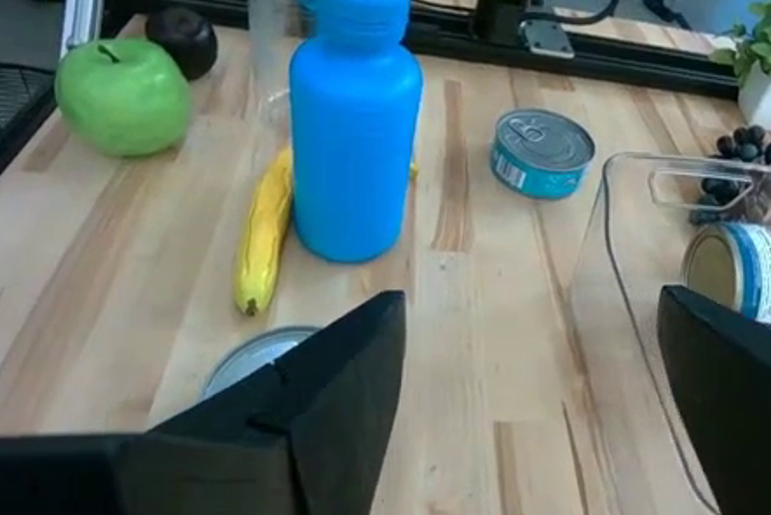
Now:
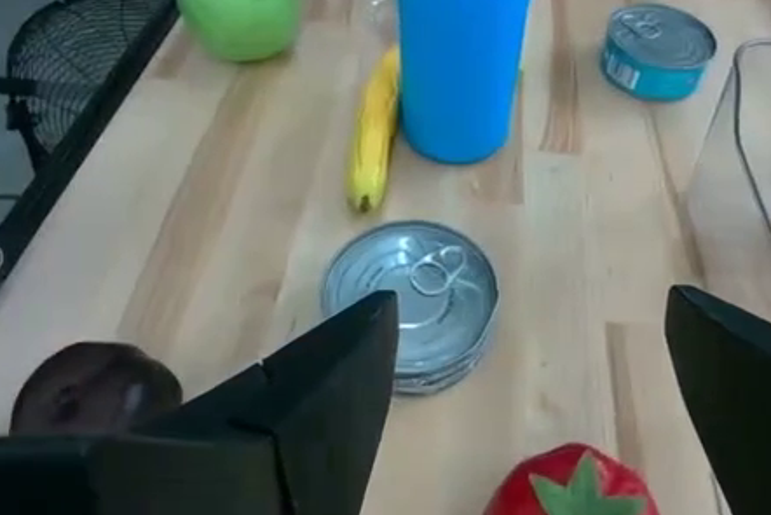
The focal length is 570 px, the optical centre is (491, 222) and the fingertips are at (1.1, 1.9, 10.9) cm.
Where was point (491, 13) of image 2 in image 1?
[381, 124]
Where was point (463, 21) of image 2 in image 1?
[354, 132]
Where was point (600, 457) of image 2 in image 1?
out of view
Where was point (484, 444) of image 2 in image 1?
out of view
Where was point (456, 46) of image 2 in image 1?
[347, 154]
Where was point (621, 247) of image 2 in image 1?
[508, 343]
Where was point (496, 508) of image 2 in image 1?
out of view
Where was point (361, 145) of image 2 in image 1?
[250, 247]
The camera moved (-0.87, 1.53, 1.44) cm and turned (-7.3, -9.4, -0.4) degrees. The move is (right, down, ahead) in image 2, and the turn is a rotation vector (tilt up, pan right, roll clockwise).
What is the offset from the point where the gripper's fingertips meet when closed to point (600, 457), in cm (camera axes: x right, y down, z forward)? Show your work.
Match in image 1: out of view, so can't triangulate
Depth by eye ~ 21.2 cm
Right of the camera = (x - centre x) * depth / focal length = (600 - 491) * 21.2 / 570 = 4.1 cm
Down from the camera = (y - centre y) * depth / focal length = (457 - 222) * 21.2 / 570 = 8.7 cm
Offset = (right, down, depth) - fingertips = (4.1, 8.7, 21.2) - (1.1, 1.9, 10.9) = (3.0, 6.8, 10.3) cm
Between the fingers? no
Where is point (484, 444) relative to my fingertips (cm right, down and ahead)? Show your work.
Match in image 1: out of view, so can't triangulate
Depth by eye ~ 26.5 cm
Right of the camera = (x - centre x) * depth / focal length = (484 - 491) * 26.5 / 570 = -0.3 cm
Down from the camera = (y - centre y) * depth / focal length = (444 - 222) * 26.5 / 570 = 10.3 cm
Offset = (right, down, depth) - fingertips = (-0.3, 10.3, 26.5) - (1.1, 1.9, 10.9) = (-1.4, 8.4, 15.6) cm
Between the fingers? no
